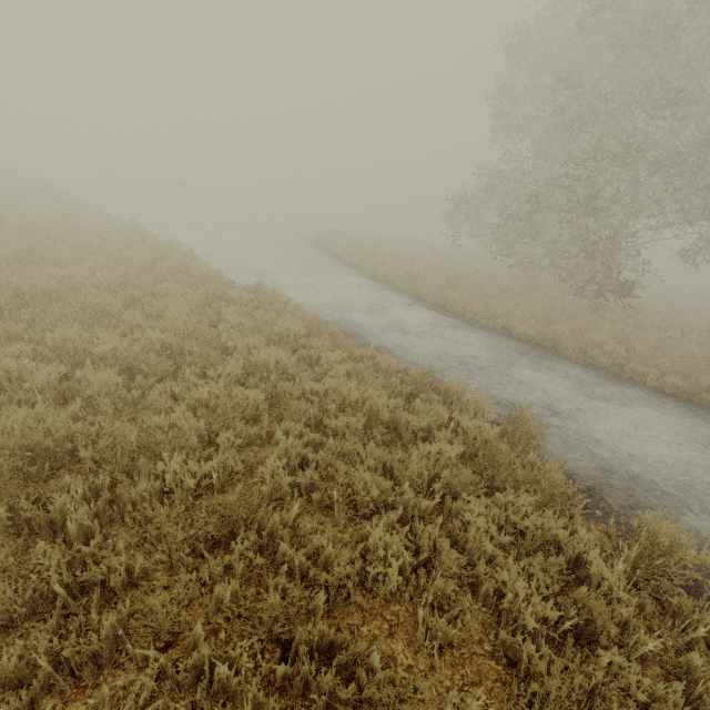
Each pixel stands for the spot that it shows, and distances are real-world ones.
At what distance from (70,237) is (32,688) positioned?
13.4 metres

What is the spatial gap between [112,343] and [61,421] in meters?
1.74

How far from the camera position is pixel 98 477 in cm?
388

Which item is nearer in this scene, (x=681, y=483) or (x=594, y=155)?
(x=681, y=483)

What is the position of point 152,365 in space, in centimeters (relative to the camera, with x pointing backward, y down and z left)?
(-615, 18, 351)

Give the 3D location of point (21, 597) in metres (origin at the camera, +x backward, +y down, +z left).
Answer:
(-2.58, 1.76, 2.42)

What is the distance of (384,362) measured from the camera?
22.2 ft

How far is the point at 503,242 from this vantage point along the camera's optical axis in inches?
717

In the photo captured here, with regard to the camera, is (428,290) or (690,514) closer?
(690,514)

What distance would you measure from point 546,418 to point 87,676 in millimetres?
7333

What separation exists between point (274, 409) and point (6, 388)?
136 inches

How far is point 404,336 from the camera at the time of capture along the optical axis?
1005 cm

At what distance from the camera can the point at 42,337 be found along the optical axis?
19.0ft

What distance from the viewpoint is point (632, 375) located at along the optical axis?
32.9 feet

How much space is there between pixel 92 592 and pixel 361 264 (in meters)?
17.0

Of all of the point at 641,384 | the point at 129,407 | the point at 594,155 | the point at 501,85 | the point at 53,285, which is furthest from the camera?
the point at 501,85

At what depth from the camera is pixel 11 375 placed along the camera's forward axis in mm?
4641

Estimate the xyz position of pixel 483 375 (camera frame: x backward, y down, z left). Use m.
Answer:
(-8.48, 0.49, -3.06)

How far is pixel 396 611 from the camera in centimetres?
313

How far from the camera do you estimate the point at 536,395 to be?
798 centimetres

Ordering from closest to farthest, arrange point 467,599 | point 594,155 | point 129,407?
point 467,599
point 129,407
point 594,155

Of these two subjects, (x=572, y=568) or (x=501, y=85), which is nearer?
(x=572, y=568)
